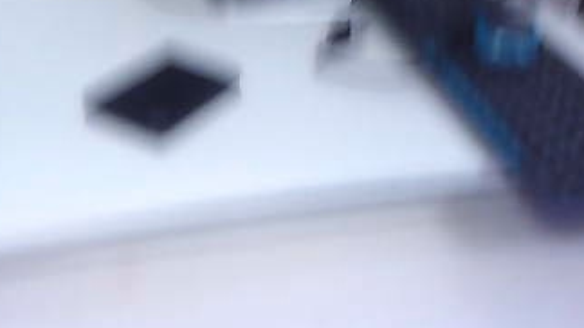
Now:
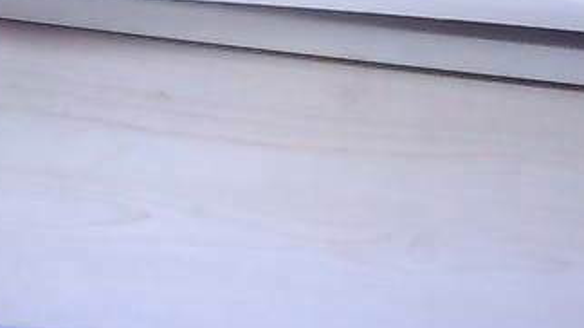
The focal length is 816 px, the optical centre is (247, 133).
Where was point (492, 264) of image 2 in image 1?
out of view
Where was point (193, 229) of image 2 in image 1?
out of view
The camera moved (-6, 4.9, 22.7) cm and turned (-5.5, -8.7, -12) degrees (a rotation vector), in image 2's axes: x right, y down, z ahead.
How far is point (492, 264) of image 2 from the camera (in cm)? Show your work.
Same point in image 1: out of view, so can't triangulate
Estimated depth: about 30.8 cm
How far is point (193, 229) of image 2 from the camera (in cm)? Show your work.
Same point in image 1: out of view, so can't triangulate
Estimated depth: about 29.7 cm
